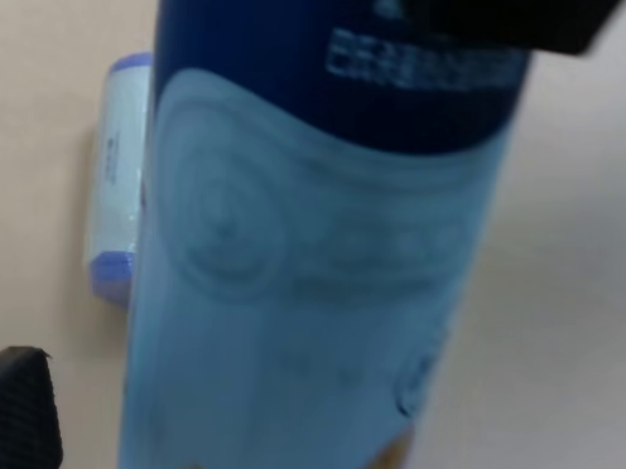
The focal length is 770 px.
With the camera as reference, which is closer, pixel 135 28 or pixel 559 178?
pixel 559 178

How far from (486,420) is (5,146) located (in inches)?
11.55

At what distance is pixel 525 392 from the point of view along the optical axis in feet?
1.211

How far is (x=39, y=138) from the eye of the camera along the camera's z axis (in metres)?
0.433

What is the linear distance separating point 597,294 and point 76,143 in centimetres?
28.8

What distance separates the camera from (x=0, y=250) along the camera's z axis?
0.411 meters

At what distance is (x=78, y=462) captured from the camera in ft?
1.216

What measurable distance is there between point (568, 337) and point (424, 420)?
0.274 feet

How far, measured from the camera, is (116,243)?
1.139 ft

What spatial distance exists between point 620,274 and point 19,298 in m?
0.305

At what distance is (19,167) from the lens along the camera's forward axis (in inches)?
16.82

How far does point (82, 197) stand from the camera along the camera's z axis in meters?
0.419

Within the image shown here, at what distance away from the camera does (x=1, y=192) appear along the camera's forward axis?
422 mm

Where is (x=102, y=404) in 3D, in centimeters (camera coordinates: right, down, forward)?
(-10.1, 8.2, 38.0)

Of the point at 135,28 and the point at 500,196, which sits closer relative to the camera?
the point at 500,196

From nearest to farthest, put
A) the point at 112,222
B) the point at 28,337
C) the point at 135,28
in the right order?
the point at 112,222, the point at 28,337, the point at 135,28

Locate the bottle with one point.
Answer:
[311,290]

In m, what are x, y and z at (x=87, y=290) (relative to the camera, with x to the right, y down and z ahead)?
(-0.115, 0.029, 0.400)
